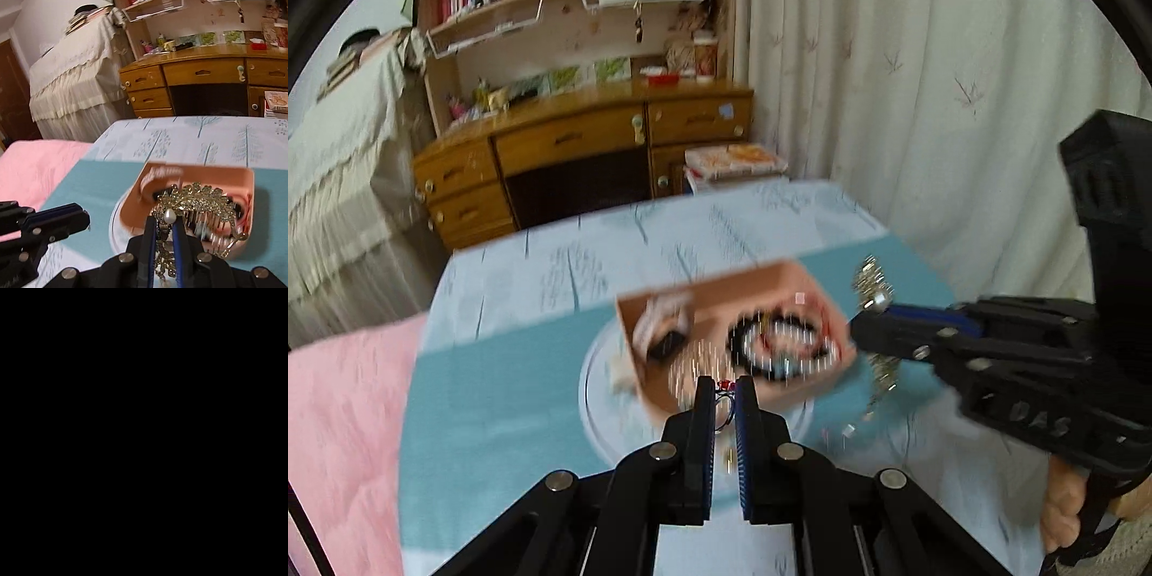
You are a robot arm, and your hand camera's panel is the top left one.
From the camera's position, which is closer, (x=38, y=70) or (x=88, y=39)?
(x=88, y=39)

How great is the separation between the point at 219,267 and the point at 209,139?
35.6 cm

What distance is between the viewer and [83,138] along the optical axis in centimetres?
174.0

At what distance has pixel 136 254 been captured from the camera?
80 millimetres

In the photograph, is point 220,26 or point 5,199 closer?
point 5,199

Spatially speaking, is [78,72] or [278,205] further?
[78,72]

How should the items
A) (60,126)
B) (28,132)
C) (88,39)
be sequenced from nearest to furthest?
(88,39)
(60,126)
(28,132)

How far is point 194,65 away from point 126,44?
68.0 cm

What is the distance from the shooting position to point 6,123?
2.52 m

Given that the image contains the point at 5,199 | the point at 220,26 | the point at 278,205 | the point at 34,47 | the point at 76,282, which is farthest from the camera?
the point at 34,47

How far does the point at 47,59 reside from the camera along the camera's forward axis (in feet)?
5.67

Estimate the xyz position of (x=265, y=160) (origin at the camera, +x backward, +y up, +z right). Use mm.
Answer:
(-289, -23, 221)

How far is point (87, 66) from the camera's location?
1352 mm

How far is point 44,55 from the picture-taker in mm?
1773

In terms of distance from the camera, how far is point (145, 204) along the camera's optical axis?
0.950 feet

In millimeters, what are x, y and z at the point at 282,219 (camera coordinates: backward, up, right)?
(-190, -99, 192)

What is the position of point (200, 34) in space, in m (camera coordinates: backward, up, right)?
(-1.276, 0.909, 0.419)

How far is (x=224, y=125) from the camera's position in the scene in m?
0.41

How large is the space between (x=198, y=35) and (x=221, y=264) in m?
1.60

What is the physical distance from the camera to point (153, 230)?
9.8 cm

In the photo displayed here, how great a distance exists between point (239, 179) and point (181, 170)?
9.1 cm

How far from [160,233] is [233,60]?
0.99 metres

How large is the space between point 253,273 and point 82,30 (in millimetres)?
1741
